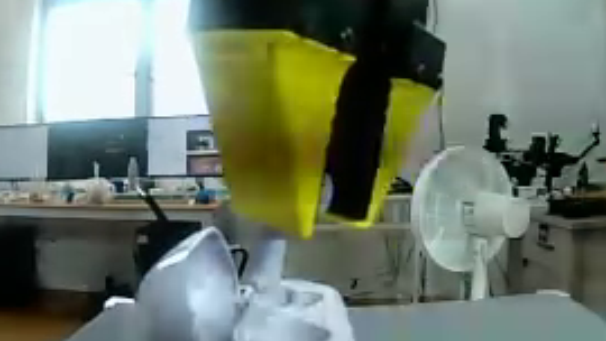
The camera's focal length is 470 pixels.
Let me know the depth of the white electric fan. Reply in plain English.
Measured from the camera, the white electric fan is 113.1 cm away.

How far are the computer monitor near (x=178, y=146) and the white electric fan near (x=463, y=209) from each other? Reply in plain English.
The Euclidean distance from the computer monitor near (x=178, y=146) to the white electric fan near (x=463, y=209) measures 173.8 cm.

